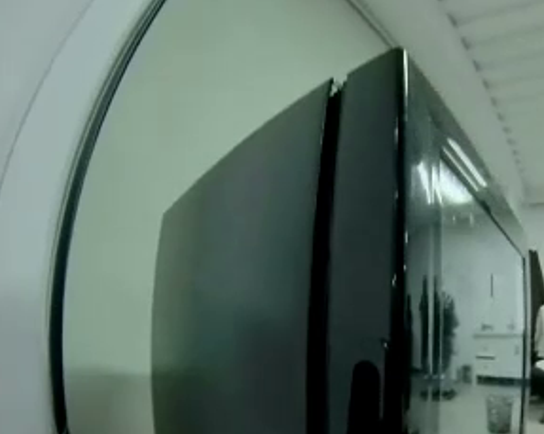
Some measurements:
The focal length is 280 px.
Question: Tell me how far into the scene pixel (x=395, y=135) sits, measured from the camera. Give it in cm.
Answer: Maybe 12.0 cm.

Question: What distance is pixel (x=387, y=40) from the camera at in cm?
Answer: Pixel (x=387, y=40) sits about 185.5 cm away.

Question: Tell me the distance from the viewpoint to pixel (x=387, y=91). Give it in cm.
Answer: Roughly 13.0 cm from the viewpoint.

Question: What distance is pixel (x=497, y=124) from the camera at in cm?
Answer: Looks like 250.9 cm.

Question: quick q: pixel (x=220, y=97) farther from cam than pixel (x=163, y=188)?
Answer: Yes.

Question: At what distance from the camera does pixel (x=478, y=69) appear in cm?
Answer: Around 203.9 cm.

